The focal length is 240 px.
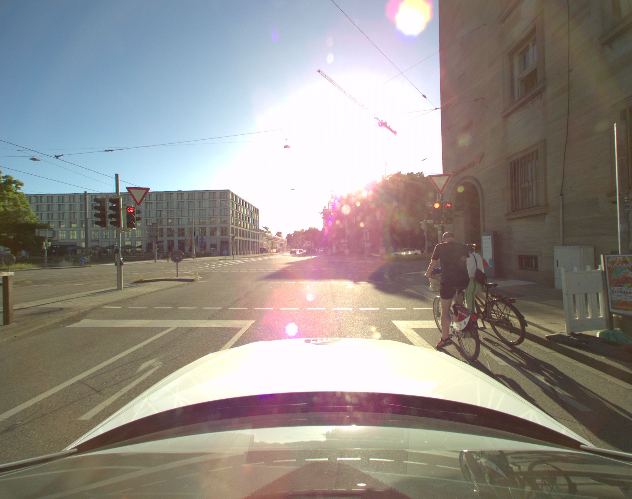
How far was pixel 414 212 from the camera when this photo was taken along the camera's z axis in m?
42.1

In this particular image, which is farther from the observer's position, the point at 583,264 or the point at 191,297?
the point at 191,297

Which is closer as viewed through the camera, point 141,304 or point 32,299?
point 141,304

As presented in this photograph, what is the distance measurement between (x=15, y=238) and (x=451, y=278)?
6137cm

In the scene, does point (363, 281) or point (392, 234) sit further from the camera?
point (392, 234)

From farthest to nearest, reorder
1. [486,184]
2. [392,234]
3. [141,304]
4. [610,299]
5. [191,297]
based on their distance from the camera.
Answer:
[392,234] → [486,184] → [191,297] → [141,304] → [610,299]

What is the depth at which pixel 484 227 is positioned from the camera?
10857mm

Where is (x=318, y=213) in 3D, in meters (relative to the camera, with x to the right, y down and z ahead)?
(-0.46, -7.69, 52.48)

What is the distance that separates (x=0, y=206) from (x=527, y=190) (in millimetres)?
65545

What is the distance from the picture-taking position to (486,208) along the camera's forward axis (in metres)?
10.7

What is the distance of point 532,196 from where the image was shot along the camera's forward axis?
838cm

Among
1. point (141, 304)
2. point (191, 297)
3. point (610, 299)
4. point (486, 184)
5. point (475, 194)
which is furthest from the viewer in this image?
point (475, 194)

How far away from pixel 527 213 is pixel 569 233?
1.55 m

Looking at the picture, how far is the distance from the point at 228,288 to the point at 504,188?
11901mm

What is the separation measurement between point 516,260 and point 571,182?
10.5 feet

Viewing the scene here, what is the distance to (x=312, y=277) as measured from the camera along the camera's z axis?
13.2m

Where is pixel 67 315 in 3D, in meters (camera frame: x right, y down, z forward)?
(-5.86, 1.55, 5.48)

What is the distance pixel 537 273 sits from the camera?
8199mm

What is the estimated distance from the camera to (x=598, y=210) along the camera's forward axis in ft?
20.9

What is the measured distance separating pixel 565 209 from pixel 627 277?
5072 millimetres

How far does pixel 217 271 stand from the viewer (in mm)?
16654

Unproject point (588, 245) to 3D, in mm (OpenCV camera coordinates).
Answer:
(7412, -67, 6528)

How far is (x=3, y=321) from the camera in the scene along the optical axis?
5042 mm
